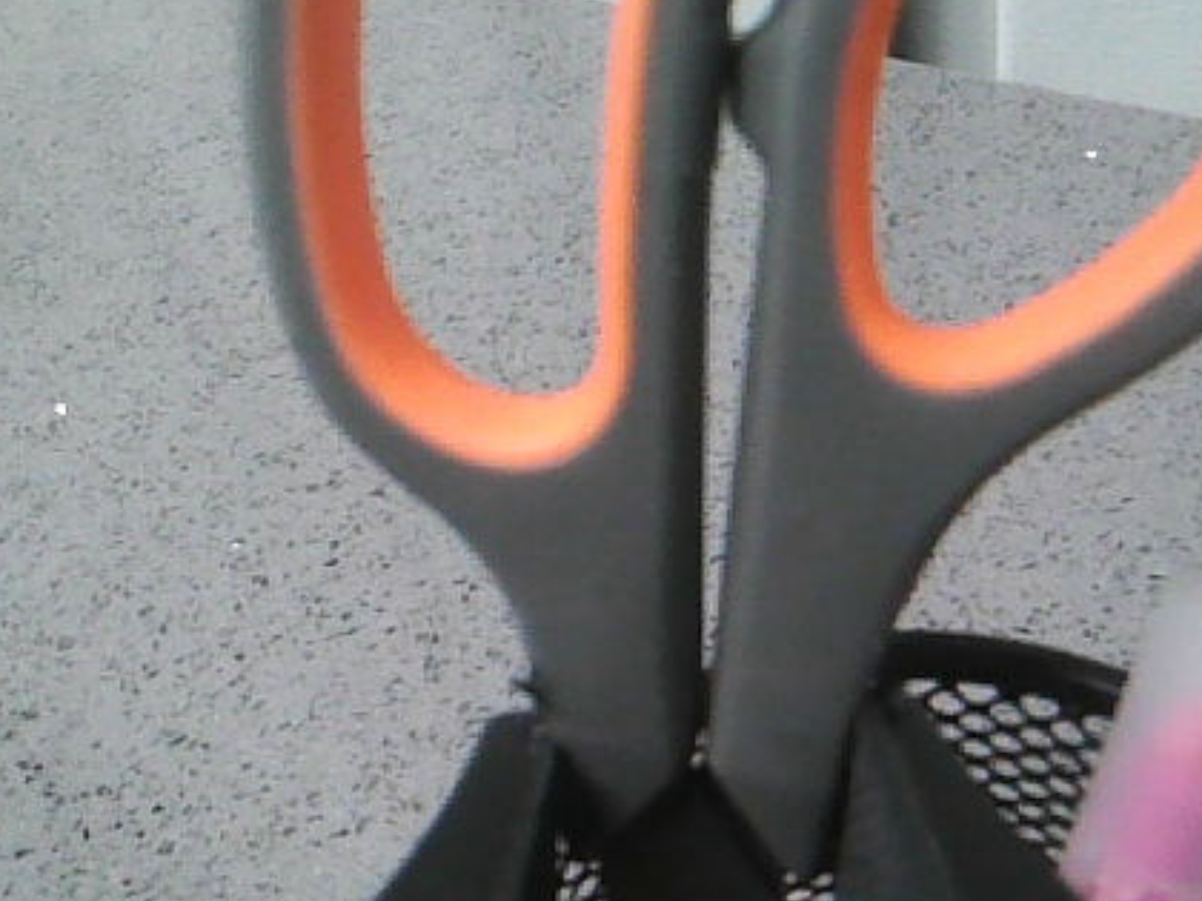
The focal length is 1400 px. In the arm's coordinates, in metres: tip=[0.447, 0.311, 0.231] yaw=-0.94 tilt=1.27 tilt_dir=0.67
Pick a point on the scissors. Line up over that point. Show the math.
Scissors: at (725, 779)
Where the gripper would land: (714, 814)
Gap right in the picture ≈ 0.002 m
Gap up in the picture ≈ -0.005 m, ignoring height (the point only appears above the landing spot because of the viewpoint)
Picture right, in the arm's axes = (cos(yaw), sin(yaw)) = (cos(-0.94), sin(-0.94)) = (0.590, -0.808)
Picture up, in the arm's axes = (-sin(yaw), cos(yaw)) = (0.808, 0.590)
Move = gap right × picture right + gap up × picture up = 0.002 × (0.590, -0.808) + (-0.005) × (0.808, 0.590) = (-0.003, -0.005) m
Goal = tip + move = (0.447, 0.311) + (-0.003, -0.005) = (0.444, 0.306) m
Distance to move = √((-0.003)² + (-0.005)²) = 0.006 m
Lined up before the move (within 0.02 m)? 0.006 < 0.02, so yes
